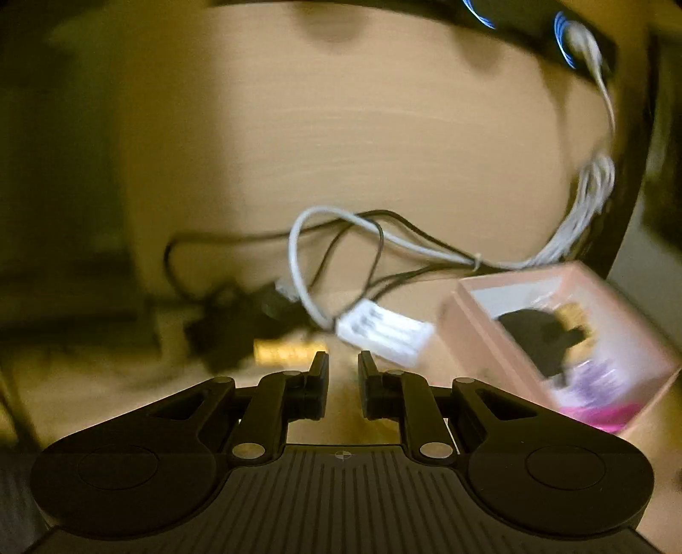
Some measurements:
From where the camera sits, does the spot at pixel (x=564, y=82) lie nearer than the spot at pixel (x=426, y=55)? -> No
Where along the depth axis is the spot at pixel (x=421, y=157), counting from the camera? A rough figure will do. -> About 11 inches
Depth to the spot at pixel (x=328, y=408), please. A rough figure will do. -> About 9 inches
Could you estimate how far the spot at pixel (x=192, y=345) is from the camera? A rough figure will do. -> About 9 inches
